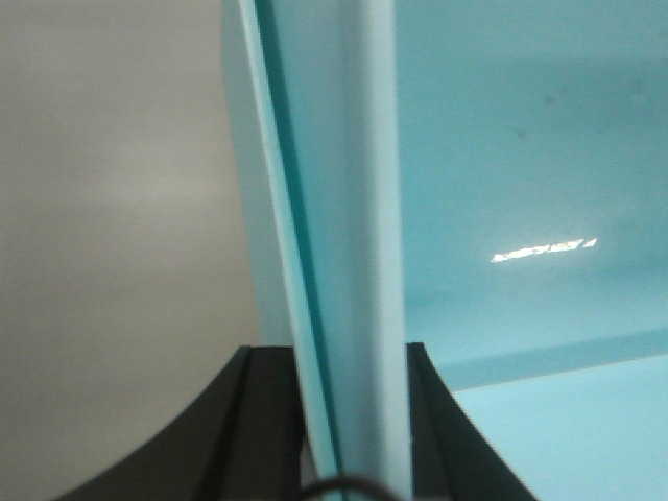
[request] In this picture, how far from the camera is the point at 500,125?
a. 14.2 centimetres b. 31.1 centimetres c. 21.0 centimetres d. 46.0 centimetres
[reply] c. 21.0 centimetres
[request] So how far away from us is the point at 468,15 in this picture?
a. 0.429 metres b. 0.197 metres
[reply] b. 0.197 metres
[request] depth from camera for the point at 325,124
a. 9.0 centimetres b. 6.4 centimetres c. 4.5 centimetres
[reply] a. 9.0 centimetres
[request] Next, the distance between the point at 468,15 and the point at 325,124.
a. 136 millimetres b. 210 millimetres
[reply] a. 136 millimetres
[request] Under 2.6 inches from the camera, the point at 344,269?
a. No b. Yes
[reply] a. No
